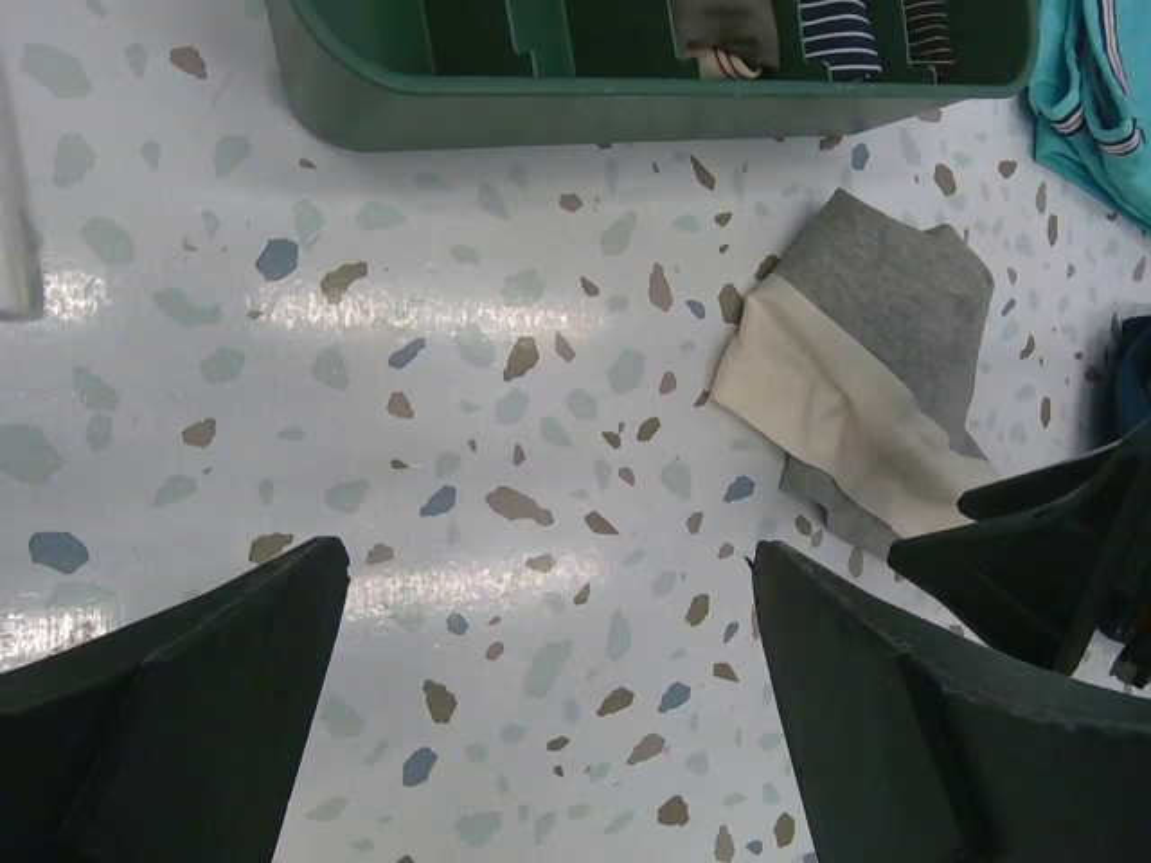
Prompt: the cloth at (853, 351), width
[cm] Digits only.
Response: 13.4

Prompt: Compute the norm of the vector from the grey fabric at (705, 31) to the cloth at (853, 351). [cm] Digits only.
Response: 15.3

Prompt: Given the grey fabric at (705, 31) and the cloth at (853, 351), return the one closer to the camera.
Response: grey fabric

